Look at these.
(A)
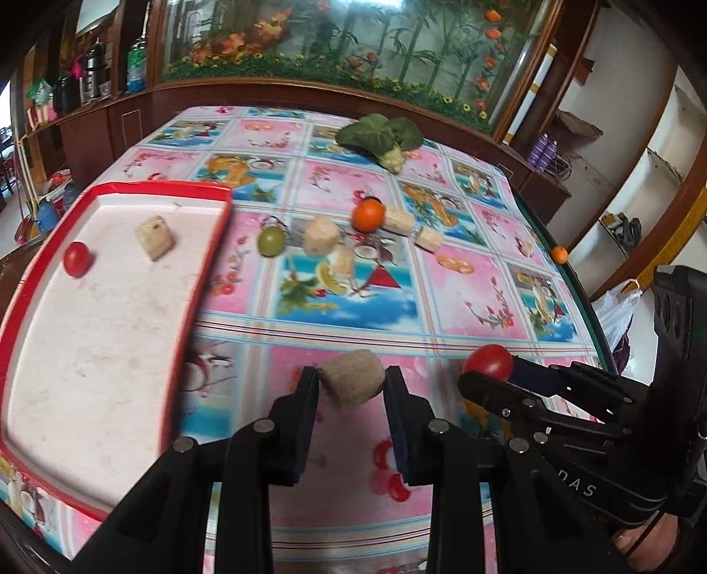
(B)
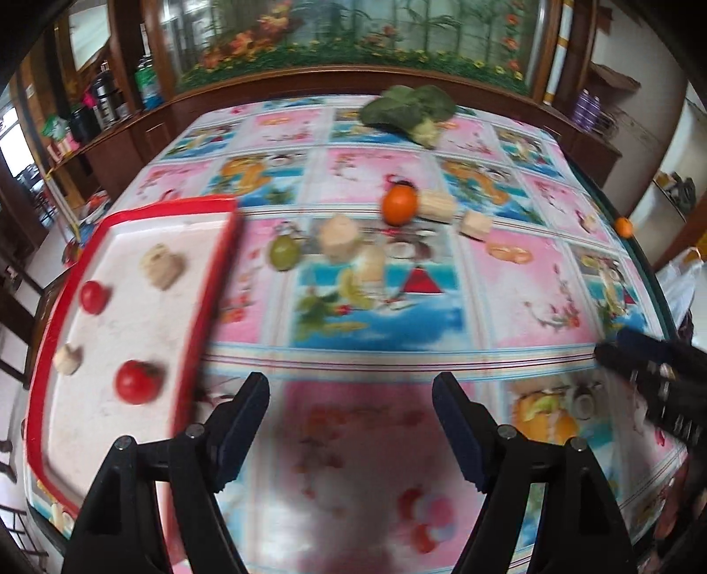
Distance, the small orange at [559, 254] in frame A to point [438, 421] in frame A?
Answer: 19.3 inches
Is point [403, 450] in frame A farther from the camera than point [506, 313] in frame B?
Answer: no
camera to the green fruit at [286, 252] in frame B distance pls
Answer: 7.6 inches
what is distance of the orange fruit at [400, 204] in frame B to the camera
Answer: 8.1 inches
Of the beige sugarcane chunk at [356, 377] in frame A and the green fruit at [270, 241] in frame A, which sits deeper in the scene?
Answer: the green fruit
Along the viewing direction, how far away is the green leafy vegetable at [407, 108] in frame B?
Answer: 11.5 inches
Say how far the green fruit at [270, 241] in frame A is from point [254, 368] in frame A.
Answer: 4.2 inches
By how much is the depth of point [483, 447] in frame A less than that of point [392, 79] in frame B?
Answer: 29.8 inches
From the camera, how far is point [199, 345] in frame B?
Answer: 6.1 inches
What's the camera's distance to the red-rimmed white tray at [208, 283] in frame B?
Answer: 6.5 inches
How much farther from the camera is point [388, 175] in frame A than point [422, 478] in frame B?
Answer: 10.2 inches
